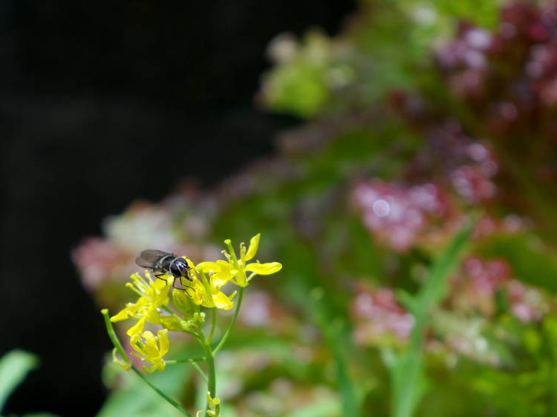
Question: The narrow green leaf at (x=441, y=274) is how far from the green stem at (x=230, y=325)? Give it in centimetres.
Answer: 7.6cm

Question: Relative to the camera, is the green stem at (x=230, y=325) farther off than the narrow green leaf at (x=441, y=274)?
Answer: no

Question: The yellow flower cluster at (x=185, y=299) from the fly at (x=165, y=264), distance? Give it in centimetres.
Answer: 1.4cm

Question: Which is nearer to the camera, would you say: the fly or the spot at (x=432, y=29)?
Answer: the fly

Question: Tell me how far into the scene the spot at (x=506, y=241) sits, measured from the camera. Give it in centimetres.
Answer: 17.8cm

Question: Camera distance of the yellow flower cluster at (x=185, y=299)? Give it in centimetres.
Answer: 8.8cm

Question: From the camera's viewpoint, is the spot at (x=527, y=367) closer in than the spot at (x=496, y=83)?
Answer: yes

